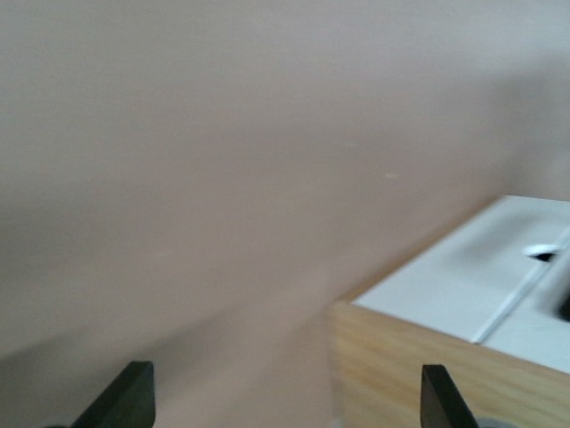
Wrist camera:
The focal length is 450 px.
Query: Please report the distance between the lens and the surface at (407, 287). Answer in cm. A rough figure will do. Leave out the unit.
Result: 36
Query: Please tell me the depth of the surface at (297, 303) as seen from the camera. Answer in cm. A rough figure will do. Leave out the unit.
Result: 31
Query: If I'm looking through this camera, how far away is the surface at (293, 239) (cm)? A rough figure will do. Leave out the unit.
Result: 30
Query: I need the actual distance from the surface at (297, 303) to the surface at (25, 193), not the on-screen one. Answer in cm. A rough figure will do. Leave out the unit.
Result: 18
